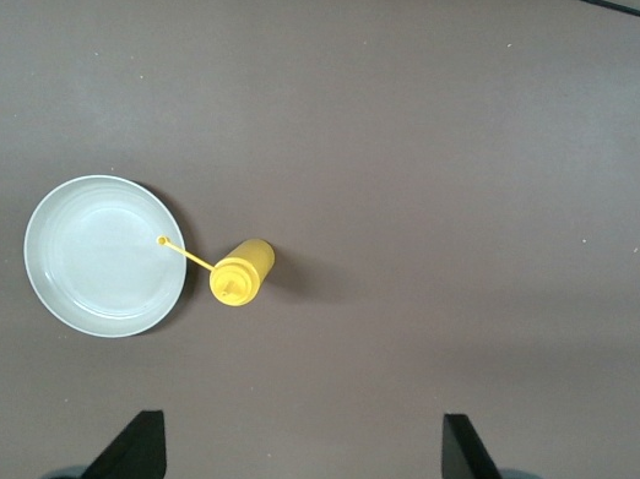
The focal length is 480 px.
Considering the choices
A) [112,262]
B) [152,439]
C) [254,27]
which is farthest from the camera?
[112,262]

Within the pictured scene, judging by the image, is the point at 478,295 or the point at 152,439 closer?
the point at 152,439

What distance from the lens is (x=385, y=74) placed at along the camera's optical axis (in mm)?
549

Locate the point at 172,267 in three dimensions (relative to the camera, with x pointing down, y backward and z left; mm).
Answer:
(34, -581, 178)

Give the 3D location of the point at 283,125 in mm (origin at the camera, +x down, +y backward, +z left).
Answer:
(-134, -563, 42)

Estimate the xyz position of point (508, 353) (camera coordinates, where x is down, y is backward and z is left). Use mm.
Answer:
(142, -577, -235)

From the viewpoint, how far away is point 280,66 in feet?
1.822

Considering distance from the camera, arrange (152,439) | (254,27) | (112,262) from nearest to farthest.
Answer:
(152,439)
(254,27)
(112,262)

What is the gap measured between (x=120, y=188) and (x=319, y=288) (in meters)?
0.264

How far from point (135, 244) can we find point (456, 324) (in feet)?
1.330

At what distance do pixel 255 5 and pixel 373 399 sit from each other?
494 mm

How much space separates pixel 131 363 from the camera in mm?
611

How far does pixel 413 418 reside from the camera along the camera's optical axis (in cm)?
59.4

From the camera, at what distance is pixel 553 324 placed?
569 mm

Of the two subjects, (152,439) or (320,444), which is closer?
(152,439)

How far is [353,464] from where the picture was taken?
1.993 ft

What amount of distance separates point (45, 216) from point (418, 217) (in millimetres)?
446

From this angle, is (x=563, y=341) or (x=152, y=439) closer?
(x=152, y=439)

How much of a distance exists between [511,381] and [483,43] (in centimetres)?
40.9

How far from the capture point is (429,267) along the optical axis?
571 millimetres

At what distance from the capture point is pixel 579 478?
23.25 inches

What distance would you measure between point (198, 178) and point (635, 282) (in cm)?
54.5

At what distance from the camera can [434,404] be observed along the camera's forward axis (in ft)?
1.936
